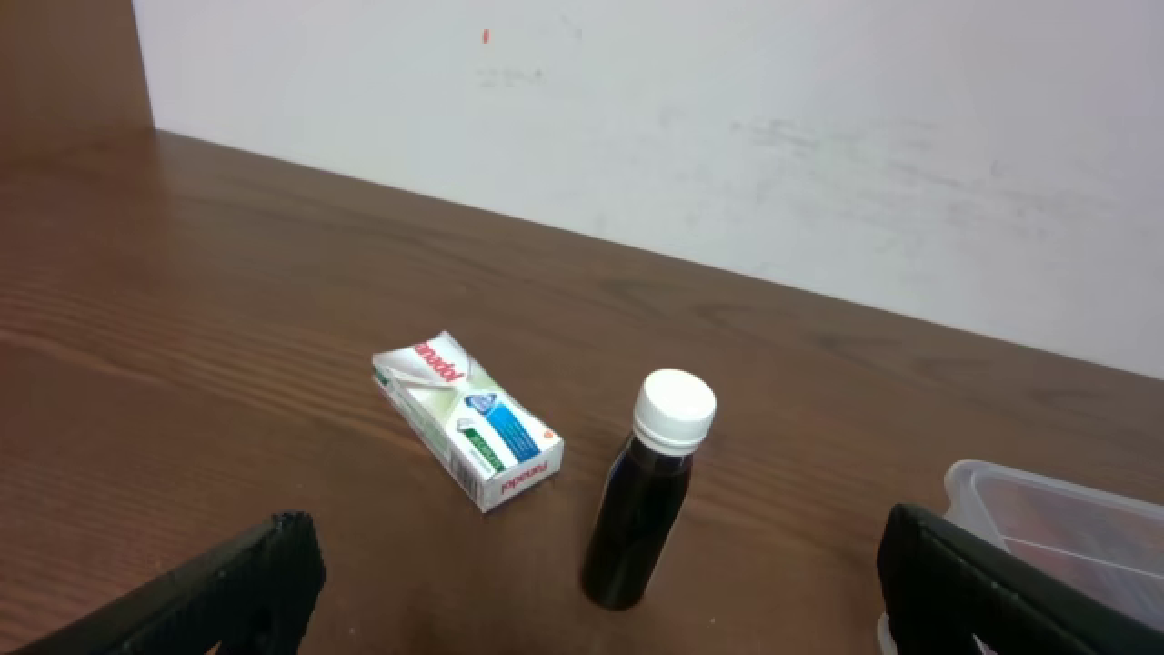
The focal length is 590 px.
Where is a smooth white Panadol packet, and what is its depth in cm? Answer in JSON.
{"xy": [495, 446], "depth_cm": 29.5}
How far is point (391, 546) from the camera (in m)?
0.272
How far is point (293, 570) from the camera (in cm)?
8.8
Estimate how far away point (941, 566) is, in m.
0.079
